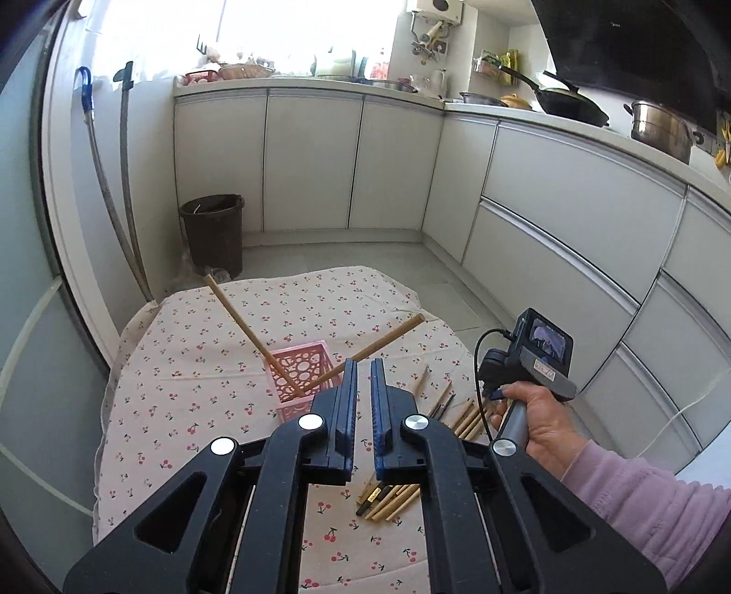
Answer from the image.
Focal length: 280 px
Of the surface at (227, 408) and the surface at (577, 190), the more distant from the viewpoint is the surface at (577, 190).
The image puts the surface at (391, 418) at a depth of 90 mm.
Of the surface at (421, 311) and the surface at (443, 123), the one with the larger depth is the surface at (443, 123).
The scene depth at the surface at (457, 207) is 1154 mm.
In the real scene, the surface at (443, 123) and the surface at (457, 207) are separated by 440 mm, point to point.
